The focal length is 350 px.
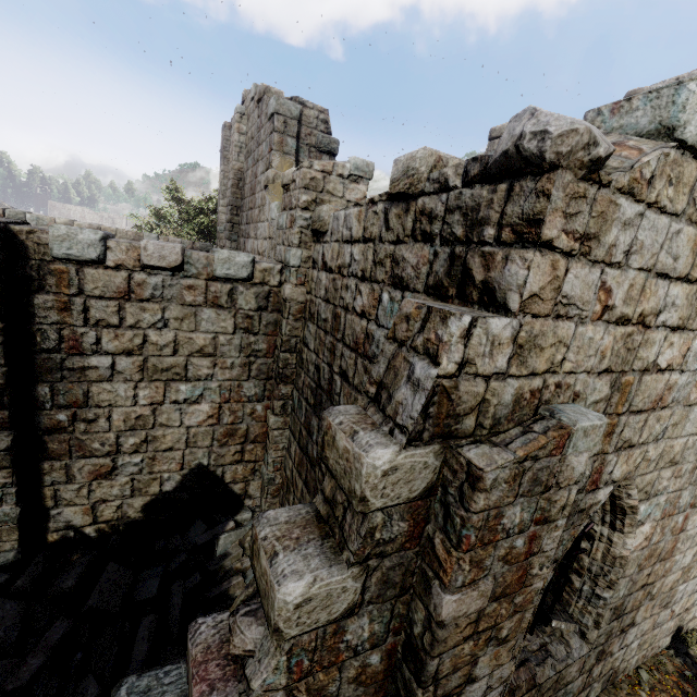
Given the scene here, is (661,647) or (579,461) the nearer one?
(579,461)

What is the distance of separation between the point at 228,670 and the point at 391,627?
1295 millimetres

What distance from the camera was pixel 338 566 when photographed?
2.47 meters

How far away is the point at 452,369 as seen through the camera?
2.34 m

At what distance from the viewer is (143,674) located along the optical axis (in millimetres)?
2871

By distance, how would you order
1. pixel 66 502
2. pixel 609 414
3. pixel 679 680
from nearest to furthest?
pixel 609 414 → pixel 66 502 → pixel 679 680

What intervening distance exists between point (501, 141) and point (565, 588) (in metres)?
6.58

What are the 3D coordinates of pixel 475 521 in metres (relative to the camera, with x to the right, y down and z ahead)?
(0.87, 1.19, 2.40)

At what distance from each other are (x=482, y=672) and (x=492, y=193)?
4.19 metres

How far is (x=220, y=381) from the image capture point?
6754 millimetres

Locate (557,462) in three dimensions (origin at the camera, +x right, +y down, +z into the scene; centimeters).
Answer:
(160, 87, 267)

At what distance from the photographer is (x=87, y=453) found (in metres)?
6.11

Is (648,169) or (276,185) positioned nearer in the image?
(648,169)

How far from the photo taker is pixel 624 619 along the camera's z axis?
578 centimetres

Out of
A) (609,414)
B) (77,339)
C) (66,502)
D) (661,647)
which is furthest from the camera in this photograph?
(661,647)

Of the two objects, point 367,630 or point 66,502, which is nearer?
point 367,630

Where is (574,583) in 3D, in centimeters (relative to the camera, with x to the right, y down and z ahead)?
(354, 367, 546)

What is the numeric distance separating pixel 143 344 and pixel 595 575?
8116 millimetres

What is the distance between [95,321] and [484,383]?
5.96 metres

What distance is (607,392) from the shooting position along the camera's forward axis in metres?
3.39

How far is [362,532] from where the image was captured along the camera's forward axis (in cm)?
245

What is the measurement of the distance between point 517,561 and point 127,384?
624cm

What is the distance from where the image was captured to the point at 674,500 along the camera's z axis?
205 inches
